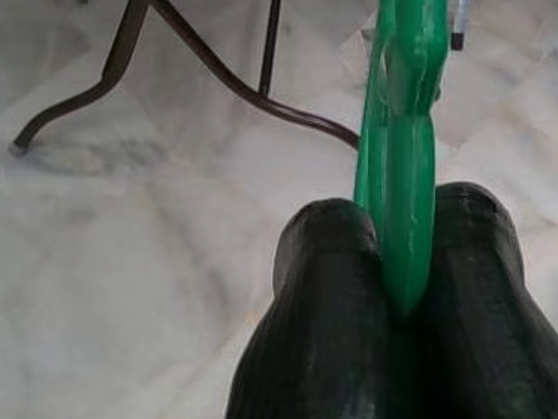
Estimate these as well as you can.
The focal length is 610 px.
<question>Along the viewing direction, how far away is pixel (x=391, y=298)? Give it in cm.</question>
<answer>Measured from the camera, pixel (x=391, y=298) is 6.8 centimetres away.</answer>
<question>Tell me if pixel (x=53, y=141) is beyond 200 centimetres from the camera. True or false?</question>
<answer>false</answer>
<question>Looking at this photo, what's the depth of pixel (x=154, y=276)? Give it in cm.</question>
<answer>From the lens, pixel (x=154, y=276) is about 90.0 centimetres away.</answer>
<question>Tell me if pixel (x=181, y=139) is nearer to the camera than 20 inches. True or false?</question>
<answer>false</answer>
